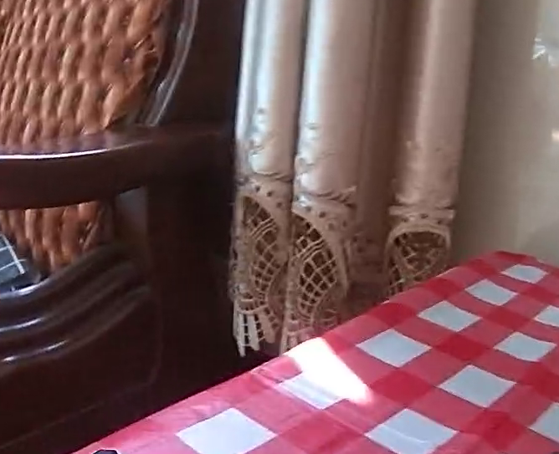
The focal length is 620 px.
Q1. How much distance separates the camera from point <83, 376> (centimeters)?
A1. 60.6

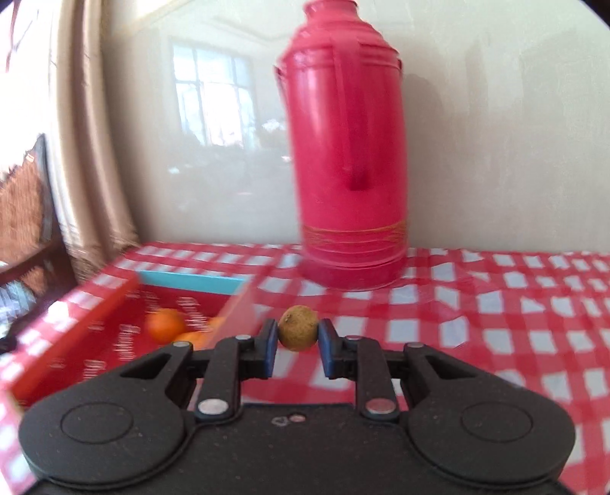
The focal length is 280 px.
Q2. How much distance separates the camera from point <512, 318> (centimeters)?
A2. 24.4

